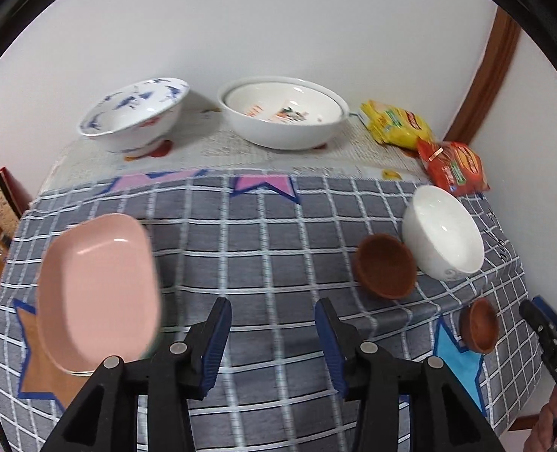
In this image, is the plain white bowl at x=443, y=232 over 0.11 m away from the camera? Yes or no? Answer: yes
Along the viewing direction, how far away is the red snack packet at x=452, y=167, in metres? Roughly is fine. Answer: 0.30
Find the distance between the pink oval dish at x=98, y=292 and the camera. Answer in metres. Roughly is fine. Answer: 0.17
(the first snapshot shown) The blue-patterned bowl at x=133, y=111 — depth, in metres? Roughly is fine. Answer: 0.32
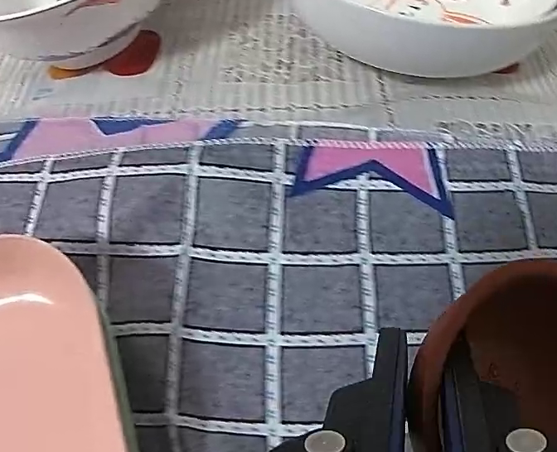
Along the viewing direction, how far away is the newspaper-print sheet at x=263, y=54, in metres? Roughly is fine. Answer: 0.31
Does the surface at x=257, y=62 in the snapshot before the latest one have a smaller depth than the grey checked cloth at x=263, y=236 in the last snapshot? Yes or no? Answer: no
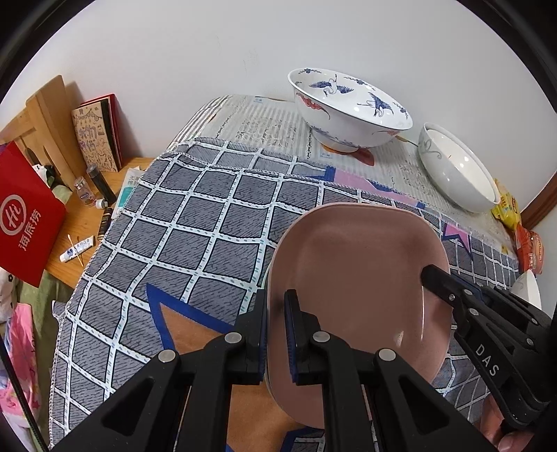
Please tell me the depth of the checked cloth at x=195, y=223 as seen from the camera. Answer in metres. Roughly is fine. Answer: 0.18
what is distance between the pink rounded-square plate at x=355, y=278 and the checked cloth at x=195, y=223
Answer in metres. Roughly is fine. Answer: 0.14
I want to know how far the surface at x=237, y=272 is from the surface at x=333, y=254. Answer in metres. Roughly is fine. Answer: 0.07
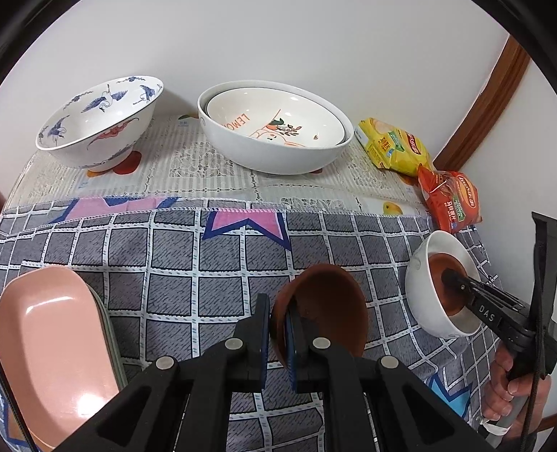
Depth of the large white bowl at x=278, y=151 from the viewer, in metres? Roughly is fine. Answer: 0.20
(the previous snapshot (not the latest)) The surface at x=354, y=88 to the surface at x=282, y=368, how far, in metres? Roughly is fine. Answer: 0.39
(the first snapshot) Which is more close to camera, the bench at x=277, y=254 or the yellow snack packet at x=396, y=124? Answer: bench
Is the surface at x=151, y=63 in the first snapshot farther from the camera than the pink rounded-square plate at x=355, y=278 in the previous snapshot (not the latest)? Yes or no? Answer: yes
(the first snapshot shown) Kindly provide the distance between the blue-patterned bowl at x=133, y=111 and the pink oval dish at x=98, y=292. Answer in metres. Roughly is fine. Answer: 0.32
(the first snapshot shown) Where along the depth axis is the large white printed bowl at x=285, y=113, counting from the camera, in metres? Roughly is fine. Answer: 0.38
